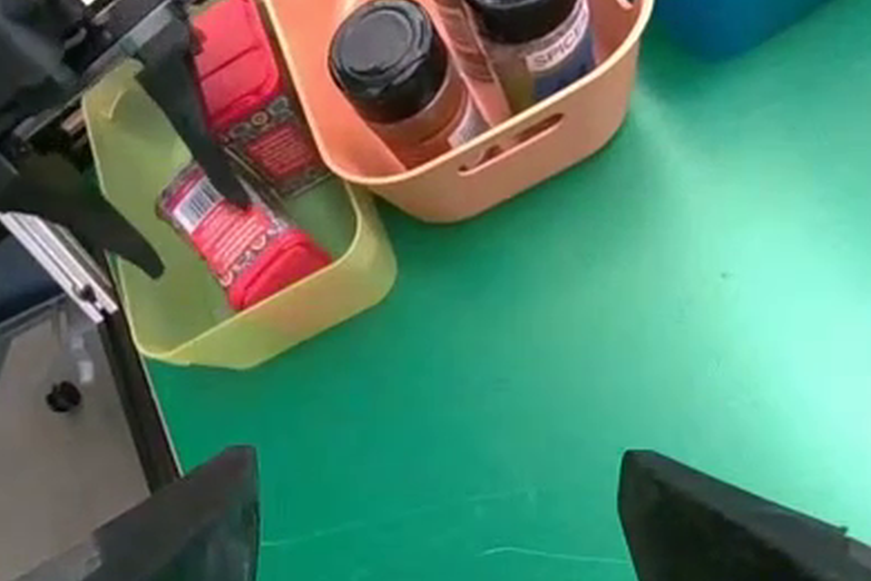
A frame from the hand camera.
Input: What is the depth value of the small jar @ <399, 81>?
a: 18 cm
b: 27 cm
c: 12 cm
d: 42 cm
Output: b: 27 cm
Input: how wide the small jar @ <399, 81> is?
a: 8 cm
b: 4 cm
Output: b: 4 cm
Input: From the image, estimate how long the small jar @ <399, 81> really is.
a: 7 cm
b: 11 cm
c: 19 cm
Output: a: 7 cm
